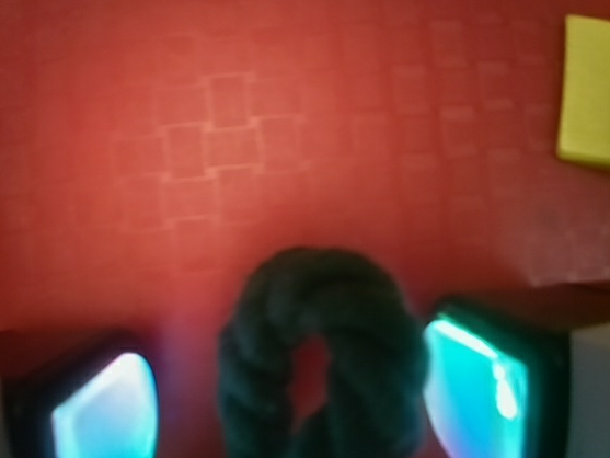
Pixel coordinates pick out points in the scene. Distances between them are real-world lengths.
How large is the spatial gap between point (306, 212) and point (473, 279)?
3.7 cm

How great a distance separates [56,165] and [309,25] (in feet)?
0.198

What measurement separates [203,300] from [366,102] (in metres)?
0.052

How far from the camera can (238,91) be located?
0.072 metres

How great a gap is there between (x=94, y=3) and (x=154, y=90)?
0.079ft

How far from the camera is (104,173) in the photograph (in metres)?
0.071

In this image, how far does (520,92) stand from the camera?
7.5 cm

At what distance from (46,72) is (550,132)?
108 mm

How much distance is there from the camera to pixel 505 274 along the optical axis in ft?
0.247

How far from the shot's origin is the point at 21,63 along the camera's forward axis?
0.070m

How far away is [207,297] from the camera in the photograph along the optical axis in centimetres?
7.2

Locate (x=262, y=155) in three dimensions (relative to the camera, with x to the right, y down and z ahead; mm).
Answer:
(-9, -15, 73)

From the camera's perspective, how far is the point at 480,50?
2.93 inches

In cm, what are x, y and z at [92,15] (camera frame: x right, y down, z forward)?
(-4.5, -4.5, 7.0)

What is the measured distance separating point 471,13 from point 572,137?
0.033 metres

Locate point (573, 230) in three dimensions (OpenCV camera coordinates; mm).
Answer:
(57, 0, 76)

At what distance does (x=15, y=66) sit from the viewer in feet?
0.229

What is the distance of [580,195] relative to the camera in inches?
2.99
